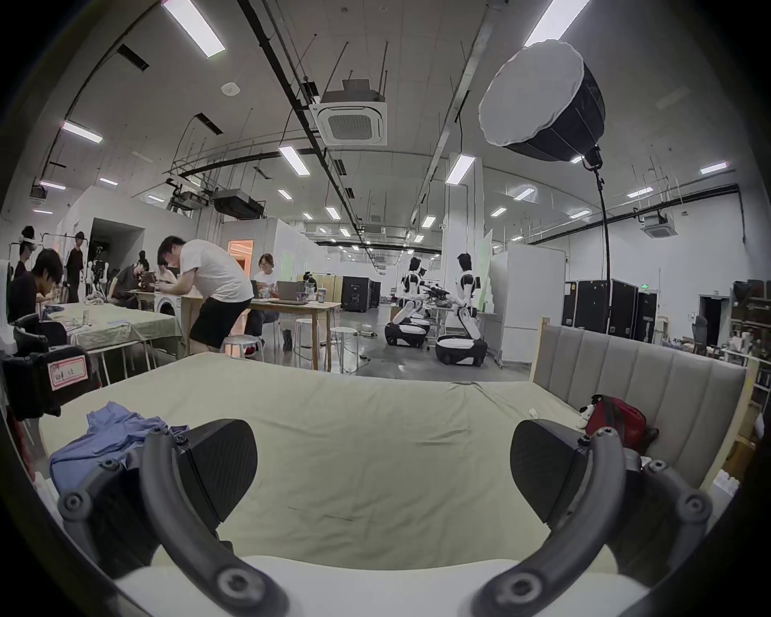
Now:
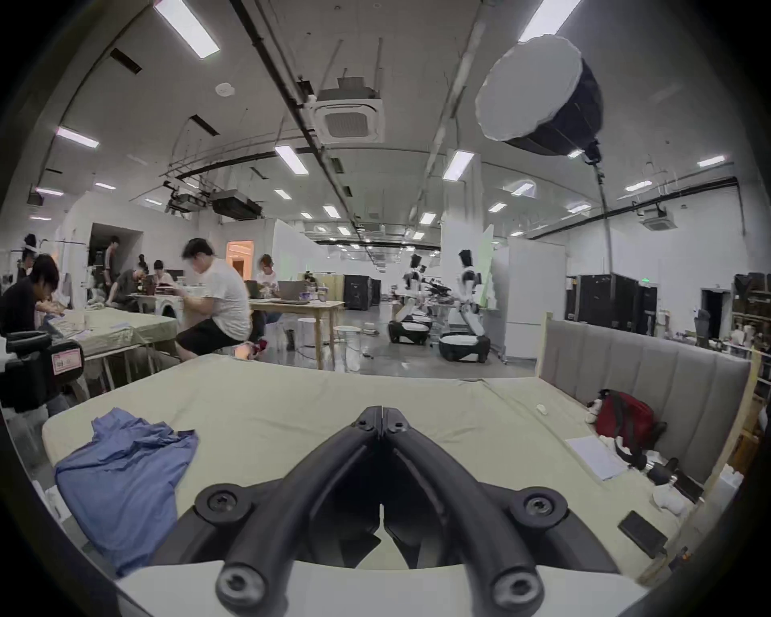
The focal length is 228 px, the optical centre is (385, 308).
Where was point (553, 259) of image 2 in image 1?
[553, 264]
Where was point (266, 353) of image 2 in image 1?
[263, 353]
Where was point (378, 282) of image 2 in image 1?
[378, 284]
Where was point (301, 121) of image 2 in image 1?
[305, 122]
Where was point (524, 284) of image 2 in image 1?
[522, 289]
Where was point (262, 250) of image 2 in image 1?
[262, 250]
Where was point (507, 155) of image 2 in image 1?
[508, 160]
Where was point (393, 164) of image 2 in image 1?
[395, 167]
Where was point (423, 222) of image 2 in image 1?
[424, 225]
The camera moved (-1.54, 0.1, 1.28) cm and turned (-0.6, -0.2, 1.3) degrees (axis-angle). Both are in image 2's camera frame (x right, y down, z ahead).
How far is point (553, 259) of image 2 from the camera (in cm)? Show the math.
In image 1: (553, 264)
Lens distortion: too large to triangulate
Estimated depth ≈ 271.9 cm
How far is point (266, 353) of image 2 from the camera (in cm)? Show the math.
In image 1: (263, 353)
Lens distortion: too large to triangulate
Estimated depth ≈ 277.0 cm
